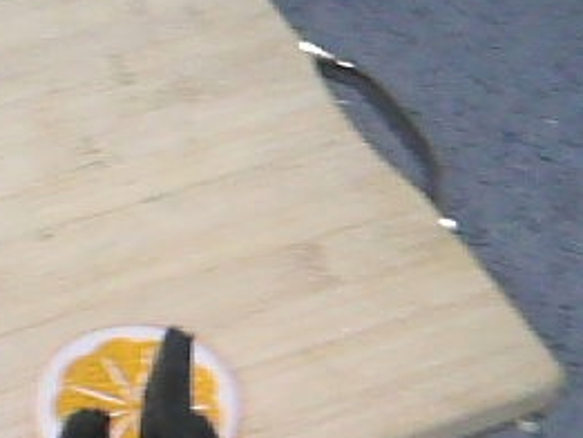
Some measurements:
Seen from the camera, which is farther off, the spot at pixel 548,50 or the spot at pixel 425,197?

the spot at pixel 548,50

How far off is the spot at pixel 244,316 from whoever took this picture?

0.335m

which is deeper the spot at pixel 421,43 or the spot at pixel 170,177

the spot at pixel 421,43

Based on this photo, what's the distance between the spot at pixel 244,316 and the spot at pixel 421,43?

0.169m

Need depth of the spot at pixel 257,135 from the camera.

0.390m

